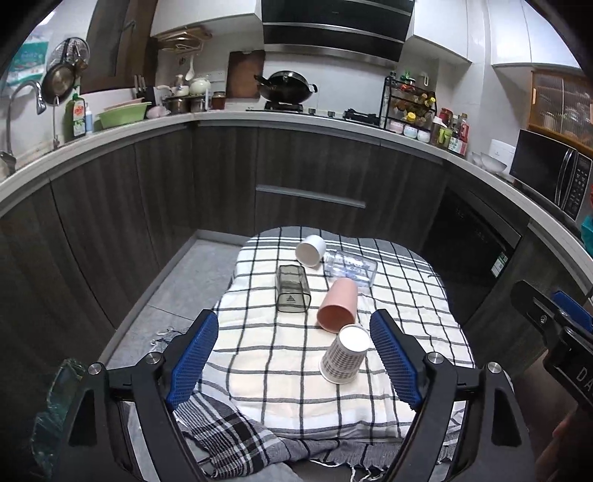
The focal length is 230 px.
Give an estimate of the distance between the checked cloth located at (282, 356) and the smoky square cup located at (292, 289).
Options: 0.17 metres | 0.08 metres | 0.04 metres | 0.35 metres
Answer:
0.17 metres
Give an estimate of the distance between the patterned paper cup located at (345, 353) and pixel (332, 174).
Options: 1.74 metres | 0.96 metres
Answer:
0.96 metres
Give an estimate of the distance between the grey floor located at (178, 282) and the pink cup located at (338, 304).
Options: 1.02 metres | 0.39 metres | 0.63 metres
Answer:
1.02 metres
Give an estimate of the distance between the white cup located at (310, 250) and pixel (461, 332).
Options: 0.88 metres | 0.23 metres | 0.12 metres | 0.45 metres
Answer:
0.45 metres
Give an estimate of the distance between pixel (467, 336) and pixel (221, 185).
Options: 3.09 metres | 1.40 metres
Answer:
1.40 metres
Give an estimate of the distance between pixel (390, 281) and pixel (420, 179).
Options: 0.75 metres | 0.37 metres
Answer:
0.75 metres
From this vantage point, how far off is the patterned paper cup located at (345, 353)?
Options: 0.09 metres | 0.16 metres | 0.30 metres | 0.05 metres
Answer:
0.30 metres
